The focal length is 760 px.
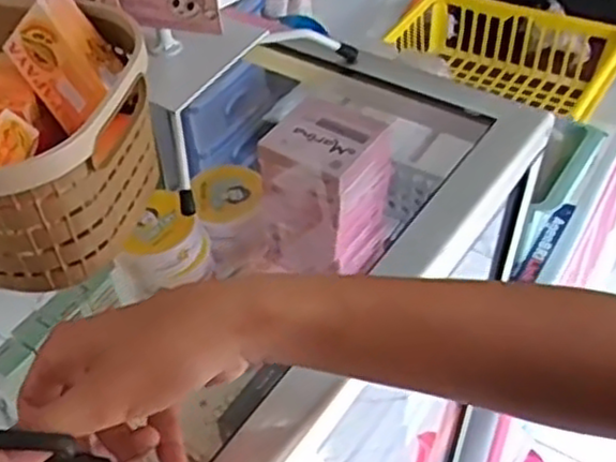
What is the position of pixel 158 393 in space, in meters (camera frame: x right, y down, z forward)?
(-0.059, 0.064, 0.291)

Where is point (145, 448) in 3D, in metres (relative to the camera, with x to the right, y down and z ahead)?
(-0.073, 0.097, 0.327)

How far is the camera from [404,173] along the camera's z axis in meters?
0.748

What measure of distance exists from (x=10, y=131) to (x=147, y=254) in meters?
0.221

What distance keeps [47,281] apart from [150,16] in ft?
0.546

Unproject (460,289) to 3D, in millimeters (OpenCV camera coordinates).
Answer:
(63, 26, 329)

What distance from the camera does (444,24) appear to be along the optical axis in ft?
3.268

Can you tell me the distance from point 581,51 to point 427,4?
0.625 ft

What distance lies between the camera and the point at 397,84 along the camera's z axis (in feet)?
1.839

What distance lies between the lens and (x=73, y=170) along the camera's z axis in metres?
0.384

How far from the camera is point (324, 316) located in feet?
1.008

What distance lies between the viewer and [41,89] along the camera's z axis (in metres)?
0.464

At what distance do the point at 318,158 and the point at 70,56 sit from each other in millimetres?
212

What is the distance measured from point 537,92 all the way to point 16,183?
731 millimetres

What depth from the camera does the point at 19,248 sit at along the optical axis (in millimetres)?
398

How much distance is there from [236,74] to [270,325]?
0.531m

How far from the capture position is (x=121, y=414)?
0.288 meters

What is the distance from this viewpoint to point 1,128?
436 mm
